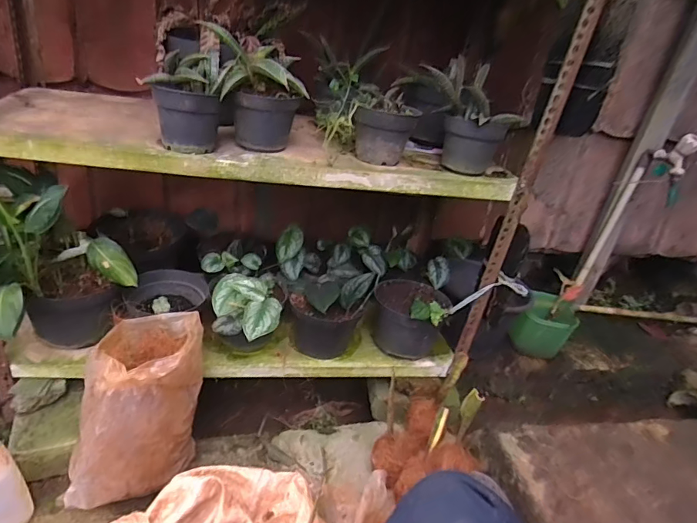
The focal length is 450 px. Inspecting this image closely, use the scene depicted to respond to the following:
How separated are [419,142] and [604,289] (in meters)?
1.138

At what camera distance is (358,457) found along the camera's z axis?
0.995 metres

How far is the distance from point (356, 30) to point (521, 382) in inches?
44.70

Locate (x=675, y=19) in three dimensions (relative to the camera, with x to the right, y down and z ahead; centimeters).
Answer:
(81.0, -60.4, 120.1)

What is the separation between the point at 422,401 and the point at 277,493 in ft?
1.308

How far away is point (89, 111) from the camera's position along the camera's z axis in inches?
33.74

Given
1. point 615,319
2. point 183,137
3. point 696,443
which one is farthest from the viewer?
point 615,319

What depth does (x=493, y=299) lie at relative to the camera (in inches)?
38.49

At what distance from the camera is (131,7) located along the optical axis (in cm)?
102.0

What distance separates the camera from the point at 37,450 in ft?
2.586

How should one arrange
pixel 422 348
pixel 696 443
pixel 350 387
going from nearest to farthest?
1. pixel 422 348
2. pixel 350 387
3. pixel 696 443

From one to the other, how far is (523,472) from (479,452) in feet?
0.372

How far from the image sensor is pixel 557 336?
1436 mm

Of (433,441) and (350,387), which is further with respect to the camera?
(350,387)

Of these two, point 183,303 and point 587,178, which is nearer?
point 183,303

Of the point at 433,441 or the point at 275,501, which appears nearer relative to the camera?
the point at 275,501

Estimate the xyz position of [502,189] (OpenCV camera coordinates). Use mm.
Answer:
(279, -132, 852)

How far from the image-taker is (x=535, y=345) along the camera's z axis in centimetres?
146.8

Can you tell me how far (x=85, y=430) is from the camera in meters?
0.717

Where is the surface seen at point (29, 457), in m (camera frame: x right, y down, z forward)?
(-0.583, 0.359, 0.777)

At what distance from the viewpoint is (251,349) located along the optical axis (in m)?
1.013

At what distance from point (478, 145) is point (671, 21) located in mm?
811

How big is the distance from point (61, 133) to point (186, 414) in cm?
53.0
